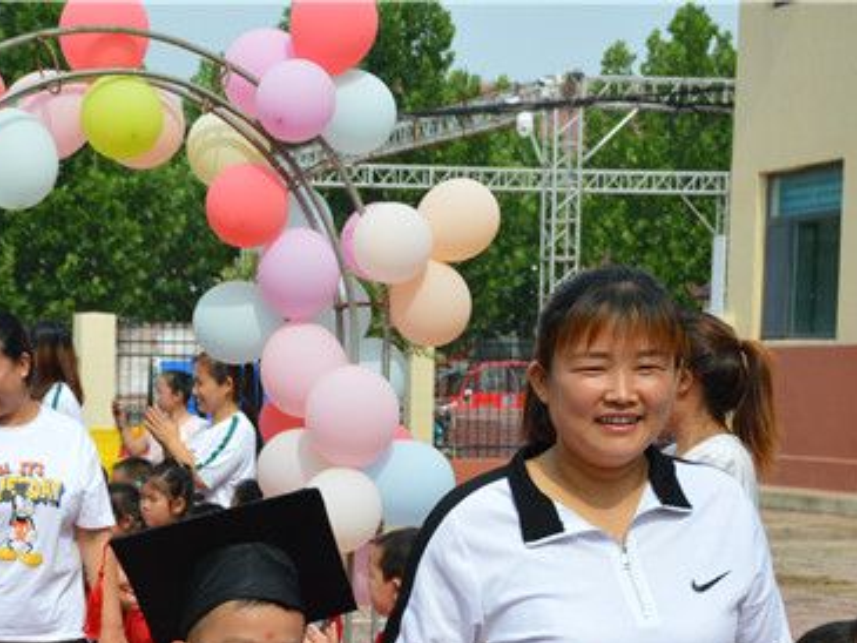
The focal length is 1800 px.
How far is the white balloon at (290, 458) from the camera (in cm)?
690.6
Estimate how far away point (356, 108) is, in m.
7.09
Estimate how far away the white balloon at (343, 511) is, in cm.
655.9
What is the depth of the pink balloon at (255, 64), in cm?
704.7
